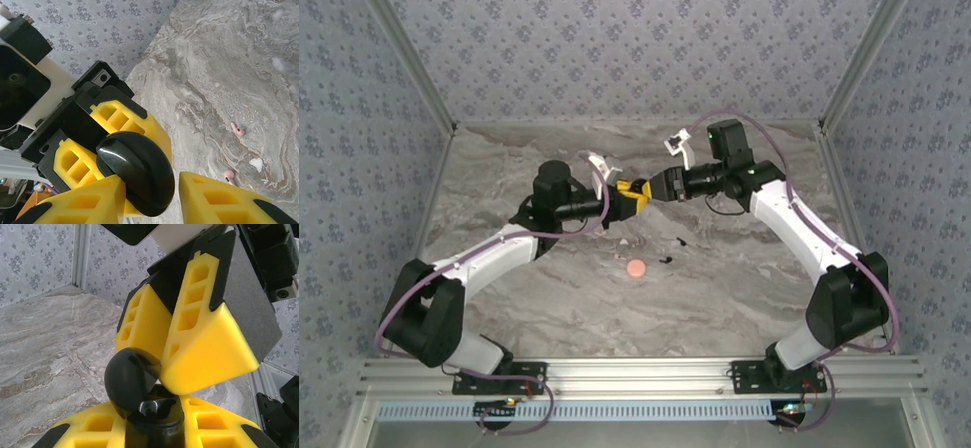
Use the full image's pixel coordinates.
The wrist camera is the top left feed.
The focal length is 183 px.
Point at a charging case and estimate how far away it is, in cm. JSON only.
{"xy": [138, 172], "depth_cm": 8.0}
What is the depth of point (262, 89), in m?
0.323
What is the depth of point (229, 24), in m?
0.429
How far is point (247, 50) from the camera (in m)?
0.371
